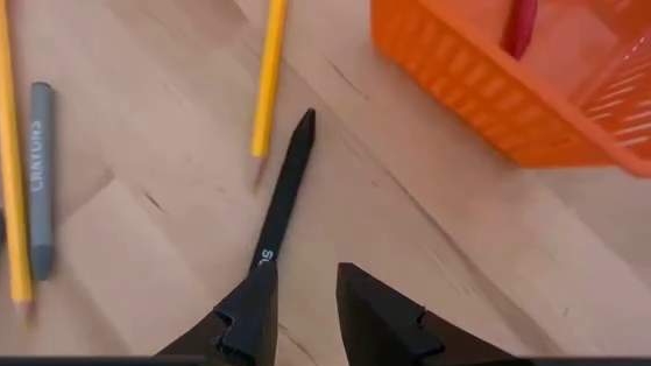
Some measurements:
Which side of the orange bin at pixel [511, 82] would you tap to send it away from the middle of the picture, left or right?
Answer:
Left
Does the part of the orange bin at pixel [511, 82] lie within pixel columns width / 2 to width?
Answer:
Yes
